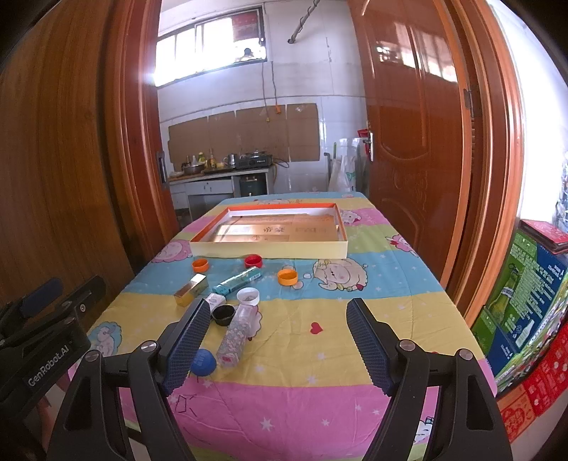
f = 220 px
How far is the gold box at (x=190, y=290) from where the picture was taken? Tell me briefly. Estimated at 29.4 cm.
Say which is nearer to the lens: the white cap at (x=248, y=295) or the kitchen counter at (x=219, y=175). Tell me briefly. Going with the white cap.
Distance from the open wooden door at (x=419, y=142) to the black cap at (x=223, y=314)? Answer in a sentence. I get 82.8 cm.
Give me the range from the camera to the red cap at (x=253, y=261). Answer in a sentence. That's 38.0 cm.
